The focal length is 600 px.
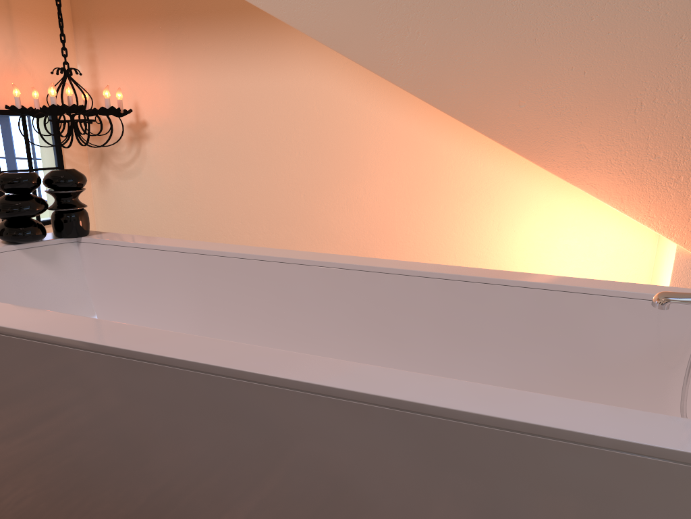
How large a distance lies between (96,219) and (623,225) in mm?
3065

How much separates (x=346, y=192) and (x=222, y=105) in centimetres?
86

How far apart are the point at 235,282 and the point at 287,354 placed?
2.57 feet

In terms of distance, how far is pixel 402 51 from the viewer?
180cm

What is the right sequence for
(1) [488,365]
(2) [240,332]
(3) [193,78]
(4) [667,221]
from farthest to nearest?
(3) [193,78] → (4) [667,221] → (2) [240,332] → (1) [488,365]

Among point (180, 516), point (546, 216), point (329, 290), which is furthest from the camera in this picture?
point (546, 216)

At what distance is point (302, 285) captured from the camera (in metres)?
1.60

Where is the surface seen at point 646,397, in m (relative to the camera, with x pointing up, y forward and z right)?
(-0.26, 1.35, 0.68)

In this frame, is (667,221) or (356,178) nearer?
(667,221)

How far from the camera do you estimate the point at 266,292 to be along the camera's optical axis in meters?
1.65

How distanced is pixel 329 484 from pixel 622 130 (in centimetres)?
145

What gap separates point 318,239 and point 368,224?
31 centimetres

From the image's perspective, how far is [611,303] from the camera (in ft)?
4.34

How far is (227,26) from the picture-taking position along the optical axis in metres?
3.16

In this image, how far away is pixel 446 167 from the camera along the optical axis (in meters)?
2.90

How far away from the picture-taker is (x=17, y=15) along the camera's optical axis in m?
3.18

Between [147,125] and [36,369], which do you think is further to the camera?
[147,125]

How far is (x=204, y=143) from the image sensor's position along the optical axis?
133 inches

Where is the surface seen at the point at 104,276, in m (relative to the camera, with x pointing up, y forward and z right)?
(0.02, 1.84, -0.74)

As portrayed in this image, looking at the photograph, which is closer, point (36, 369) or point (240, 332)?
point (36, 369)

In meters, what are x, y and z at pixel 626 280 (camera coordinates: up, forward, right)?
(0.02, 2.73, 1.28)

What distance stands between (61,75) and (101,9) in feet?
1.46

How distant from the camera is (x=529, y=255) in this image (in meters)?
2.86
